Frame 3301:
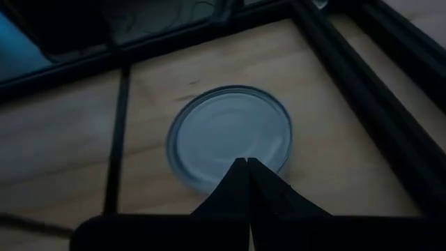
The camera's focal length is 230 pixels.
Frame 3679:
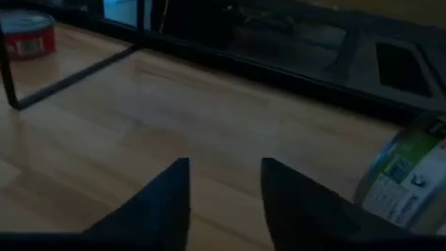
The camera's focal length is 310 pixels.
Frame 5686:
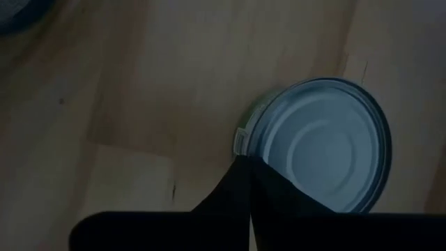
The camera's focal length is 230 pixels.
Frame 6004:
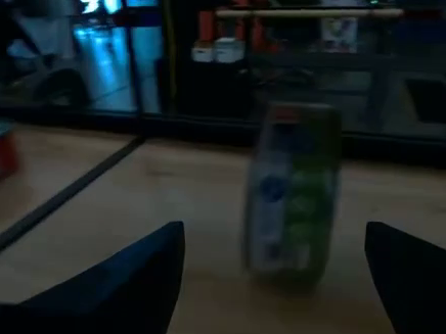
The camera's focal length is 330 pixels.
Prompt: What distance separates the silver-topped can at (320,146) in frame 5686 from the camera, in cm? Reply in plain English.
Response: Looks like 12.4 cm.

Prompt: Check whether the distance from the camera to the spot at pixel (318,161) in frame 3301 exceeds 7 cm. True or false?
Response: True.

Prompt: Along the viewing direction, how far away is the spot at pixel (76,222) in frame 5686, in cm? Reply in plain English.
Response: About 12.0 cm from the camera.

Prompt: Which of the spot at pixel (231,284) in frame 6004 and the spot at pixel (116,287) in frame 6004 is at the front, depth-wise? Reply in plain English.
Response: The spot at pixel (116,287) in frame 6004 is in front.

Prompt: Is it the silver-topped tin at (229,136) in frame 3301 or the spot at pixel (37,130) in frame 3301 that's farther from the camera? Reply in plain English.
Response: the spot at pixel (37,130) in frame 3301

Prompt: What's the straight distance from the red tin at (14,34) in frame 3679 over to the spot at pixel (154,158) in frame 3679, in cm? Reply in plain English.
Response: They're about 22.5 cm apart.

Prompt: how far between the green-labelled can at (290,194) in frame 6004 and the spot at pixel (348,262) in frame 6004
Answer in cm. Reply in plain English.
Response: The distance is about 7.8 cm.

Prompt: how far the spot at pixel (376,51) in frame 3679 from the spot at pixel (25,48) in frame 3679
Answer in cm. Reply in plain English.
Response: Estimated: 361.7 cm.

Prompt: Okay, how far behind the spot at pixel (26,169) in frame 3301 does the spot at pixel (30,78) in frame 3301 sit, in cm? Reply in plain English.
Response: Depth difference is 6.4 cm.

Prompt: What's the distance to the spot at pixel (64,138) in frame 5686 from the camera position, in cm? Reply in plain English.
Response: I'd estimate 11.6 cm.

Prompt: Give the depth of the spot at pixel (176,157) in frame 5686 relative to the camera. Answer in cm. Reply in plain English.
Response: About 12.9 cm.

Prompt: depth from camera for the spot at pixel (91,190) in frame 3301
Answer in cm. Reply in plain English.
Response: Roughly 18.7 cm.

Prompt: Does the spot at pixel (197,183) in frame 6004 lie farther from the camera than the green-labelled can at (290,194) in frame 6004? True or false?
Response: True.

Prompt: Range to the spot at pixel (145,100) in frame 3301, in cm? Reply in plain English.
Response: Close to 23.5 cm.

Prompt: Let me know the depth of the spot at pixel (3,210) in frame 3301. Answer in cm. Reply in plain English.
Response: Looks like 19.5 cm.

